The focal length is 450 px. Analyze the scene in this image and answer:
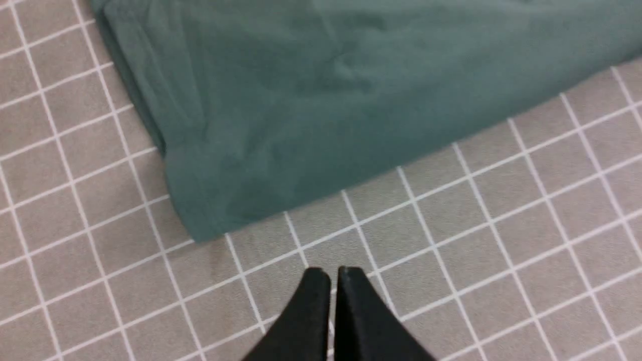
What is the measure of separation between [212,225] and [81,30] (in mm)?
195

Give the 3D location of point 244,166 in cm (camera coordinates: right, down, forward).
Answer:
(-6.3, -1.5, 35.9)

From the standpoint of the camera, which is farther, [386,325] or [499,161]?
[499,161]

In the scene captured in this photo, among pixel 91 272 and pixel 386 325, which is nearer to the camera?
pixel 386 325

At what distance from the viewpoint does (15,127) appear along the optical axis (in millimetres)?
361

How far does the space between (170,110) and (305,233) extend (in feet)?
0.479

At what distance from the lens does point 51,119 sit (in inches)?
14.25

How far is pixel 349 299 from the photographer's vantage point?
0.096 metres

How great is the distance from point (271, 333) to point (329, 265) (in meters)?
0.271

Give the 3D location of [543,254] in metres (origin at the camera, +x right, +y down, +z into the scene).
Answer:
(0.173, 0.054, 0.357)

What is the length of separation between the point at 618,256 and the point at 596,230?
0.089ft

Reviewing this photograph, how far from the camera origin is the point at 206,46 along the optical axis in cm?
37.2

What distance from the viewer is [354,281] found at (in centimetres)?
10.5

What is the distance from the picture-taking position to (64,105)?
1.193 feet

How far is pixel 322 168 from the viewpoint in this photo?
361mm

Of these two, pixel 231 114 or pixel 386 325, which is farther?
pixel 231 114

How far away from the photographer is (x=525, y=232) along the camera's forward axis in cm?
35.9

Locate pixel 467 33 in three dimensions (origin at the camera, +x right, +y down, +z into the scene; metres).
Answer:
(0.107, -0.114, 0.338)

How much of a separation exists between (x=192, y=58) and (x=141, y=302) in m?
0.197

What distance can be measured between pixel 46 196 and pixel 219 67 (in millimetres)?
168

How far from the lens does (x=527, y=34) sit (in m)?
0.334
